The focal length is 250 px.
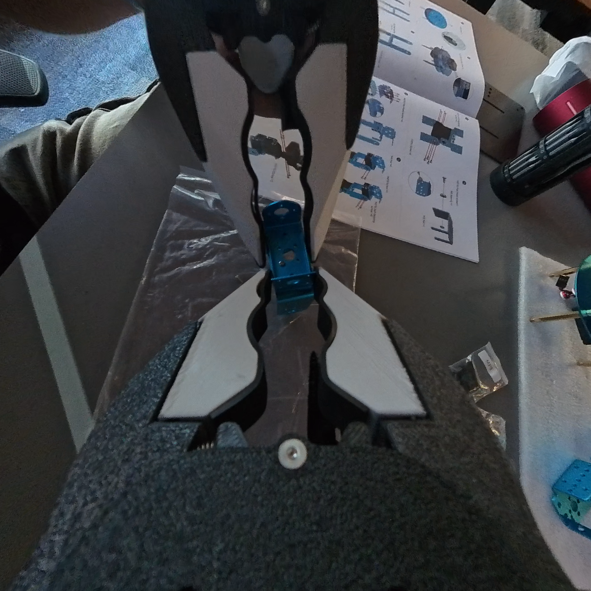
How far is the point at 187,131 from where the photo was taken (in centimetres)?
11.8

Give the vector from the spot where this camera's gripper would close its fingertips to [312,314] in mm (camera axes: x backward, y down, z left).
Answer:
(-65, 31, -16)

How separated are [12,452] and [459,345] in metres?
0.351

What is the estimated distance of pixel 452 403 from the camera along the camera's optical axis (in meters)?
0.065

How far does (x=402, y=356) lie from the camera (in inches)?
3.09

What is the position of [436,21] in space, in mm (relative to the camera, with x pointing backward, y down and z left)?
(-365, -403, -207)

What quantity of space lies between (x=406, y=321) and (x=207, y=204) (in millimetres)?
214

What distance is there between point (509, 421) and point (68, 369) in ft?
1.221

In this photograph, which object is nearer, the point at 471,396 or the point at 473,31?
the point at 471,396

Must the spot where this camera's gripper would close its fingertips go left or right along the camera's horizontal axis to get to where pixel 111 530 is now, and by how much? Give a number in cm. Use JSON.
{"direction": "left", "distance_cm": 3.0}

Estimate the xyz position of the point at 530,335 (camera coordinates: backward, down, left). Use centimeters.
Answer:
(-26.4, 4.3, -25.0)

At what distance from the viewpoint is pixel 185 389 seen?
6.9cm

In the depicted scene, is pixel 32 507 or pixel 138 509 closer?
pixel 138 509

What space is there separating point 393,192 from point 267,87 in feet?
0.600

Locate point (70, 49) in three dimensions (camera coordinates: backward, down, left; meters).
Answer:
(-1.000, -0.994, 0.907)

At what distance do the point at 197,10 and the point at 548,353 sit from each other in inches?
15.41

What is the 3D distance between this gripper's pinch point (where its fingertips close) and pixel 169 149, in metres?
0.177

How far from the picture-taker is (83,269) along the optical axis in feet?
0.604

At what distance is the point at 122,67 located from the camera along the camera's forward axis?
104.3 centimetres

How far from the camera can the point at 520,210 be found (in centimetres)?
31.5

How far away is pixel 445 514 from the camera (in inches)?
1.70

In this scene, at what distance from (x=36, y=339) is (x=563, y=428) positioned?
0.458 m

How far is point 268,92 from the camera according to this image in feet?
0.461

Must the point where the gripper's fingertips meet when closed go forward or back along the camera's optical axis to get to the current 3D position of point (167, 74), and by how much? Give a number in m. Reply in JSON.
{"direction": "back", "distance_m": 0.044}

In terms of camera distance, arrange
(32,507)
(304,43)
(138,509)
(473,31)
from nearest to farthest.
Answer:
(138,509), (304,43), (32,507), (473,31)

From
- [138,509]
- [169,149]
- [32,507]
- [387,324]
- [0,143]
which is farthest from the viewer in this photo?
[0,143]

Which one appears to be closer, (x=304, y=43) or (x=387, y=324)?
(x=387, y=324)
